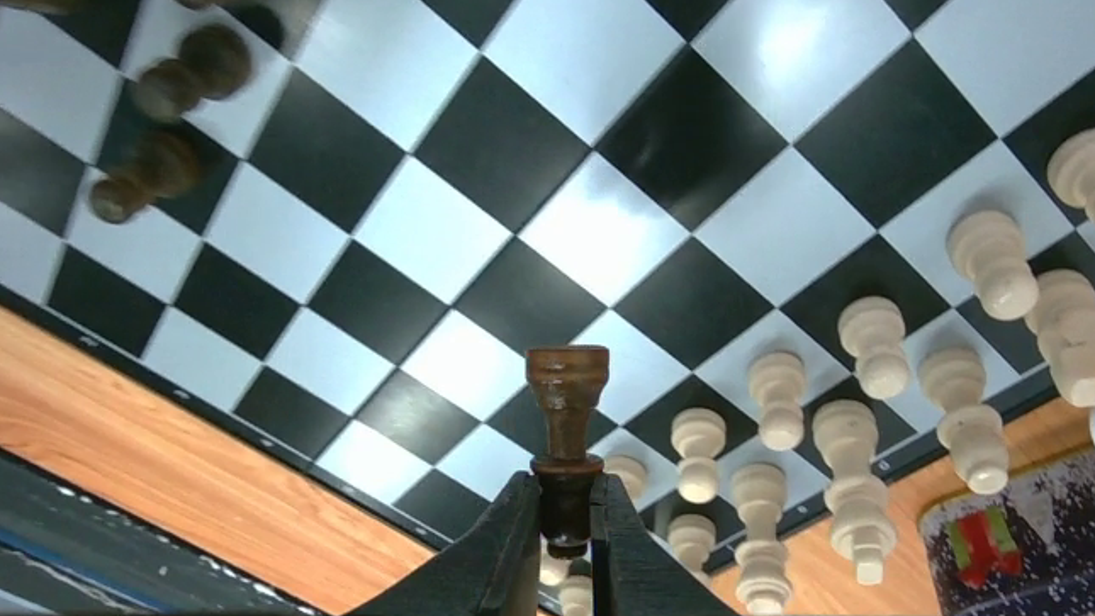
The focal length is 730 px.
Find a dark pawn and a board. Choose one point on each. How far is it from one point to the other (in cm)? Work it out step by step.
Dark pawn: pixel (157, 175), depth ≈ 17.9 cm
Board: pixel (637, 172), depth ≈ 17.3 cm
Gap across the image ≈ 11.9 cm
Depth gap = 17.9 - 17.3 = 0.6 cm
Distance = sqrt(gap across the image^2 + depth gap^2) = sqrt(11.9^2 + 0.6^2) = 11.9 cm
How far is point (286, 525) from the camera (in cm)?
31.8
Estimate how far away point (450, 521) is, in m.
0.275
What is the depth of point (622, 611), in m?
0.077
